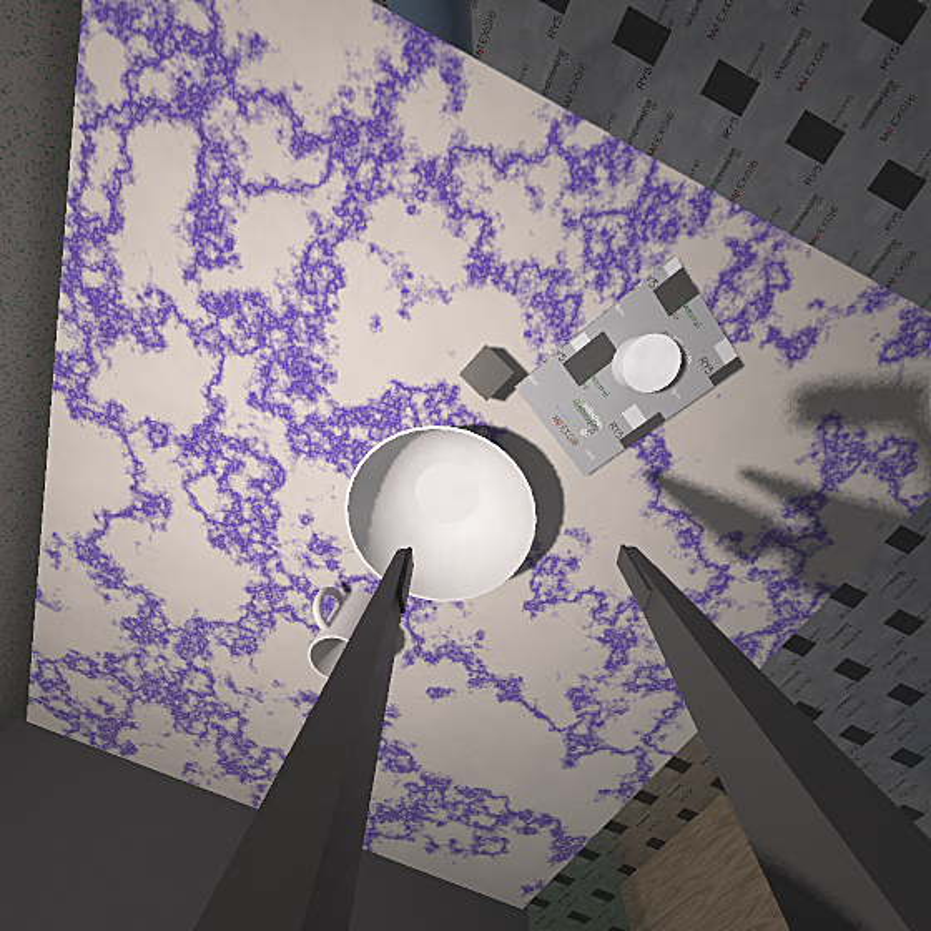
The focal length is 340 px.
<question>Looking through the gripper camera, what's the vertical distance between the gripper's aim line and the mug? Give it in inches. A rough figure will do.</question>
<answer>Down: 11 inches.</answer>
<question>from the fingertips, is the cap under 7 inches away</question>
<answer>No.</answer>
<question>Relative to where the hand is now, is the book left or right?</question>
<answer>Right.</answer>
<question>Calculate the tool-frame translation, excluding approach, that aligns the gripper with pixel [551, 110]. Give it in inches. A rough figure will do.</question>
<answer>Right: 2 inches, up: 8 inches.</answer>
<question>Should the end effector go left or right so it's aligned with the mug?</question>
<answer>Left.</answer>
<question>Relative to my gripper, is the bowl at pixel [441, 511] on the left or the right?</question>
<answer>Left.</answer>
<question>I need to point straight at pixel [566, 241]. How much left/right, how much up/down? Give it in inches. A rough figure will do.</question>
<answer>Right: 3 inches, up: 4 inches.</answer>
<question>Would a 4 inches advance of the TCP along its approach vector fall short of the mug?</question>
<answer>Yes.</answer>
